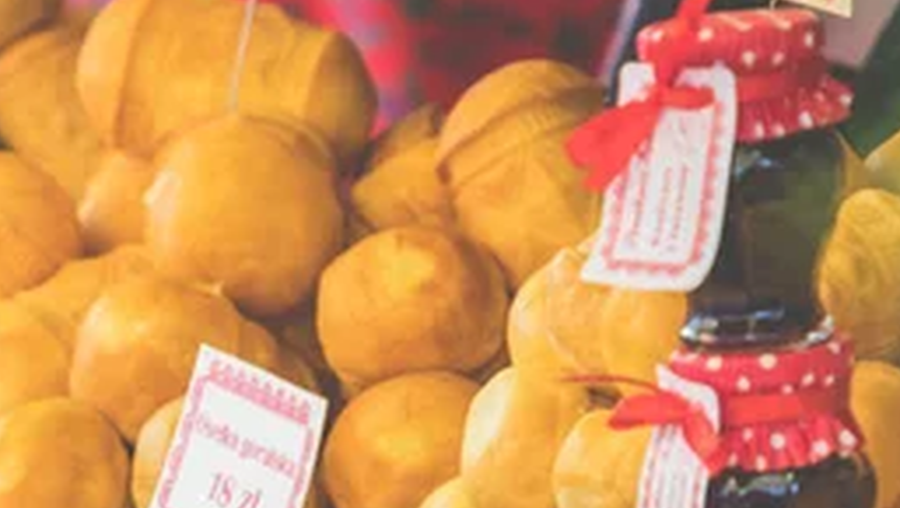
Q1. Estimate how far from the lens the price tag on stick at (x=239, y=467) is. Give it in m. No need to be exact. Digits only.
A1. 1.8

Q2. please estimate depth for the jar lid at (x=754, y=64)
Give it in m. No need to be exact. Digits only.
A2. 1.5

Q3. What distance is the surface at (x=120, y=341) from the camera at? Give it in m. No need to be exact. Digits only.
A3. 1.9

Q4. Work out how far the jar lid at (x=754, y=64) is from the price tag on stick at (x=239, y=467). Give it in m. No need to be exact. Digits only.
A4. 0.3

